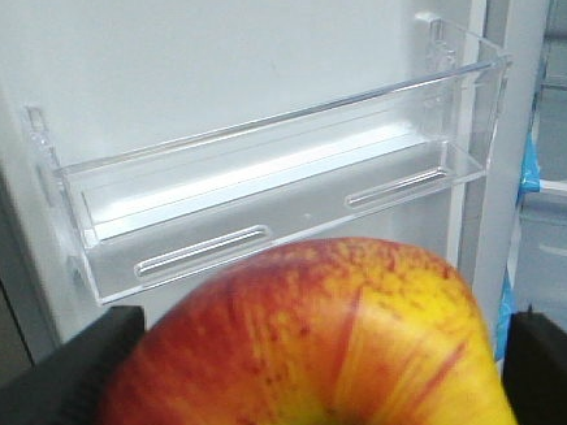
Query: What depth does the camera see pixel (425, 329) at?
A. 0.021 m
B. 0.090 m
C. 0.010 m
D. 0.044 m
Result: B
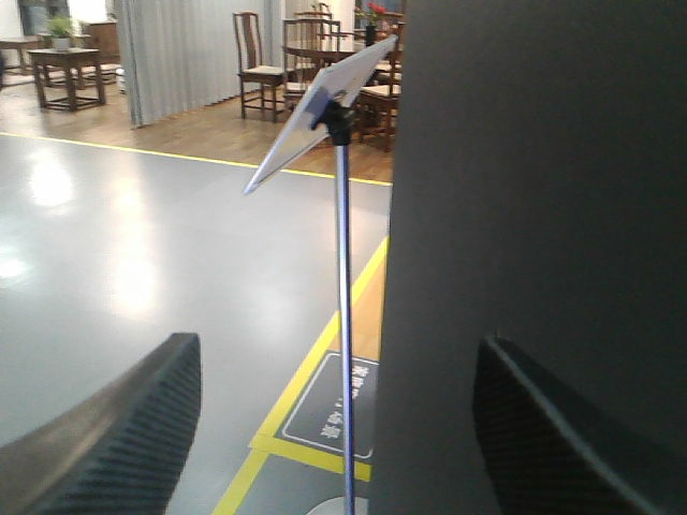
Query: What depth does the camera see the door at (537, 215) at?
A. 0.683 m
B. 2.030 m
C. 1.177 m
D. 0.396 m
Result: D
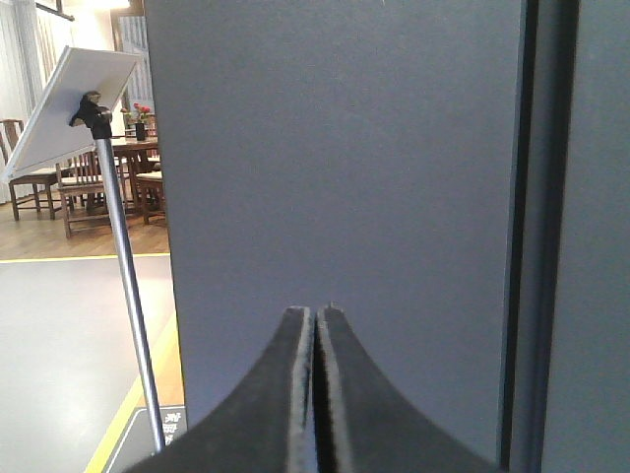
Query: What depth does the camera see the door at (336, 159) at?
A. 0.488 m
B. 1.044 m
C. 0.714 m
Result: A
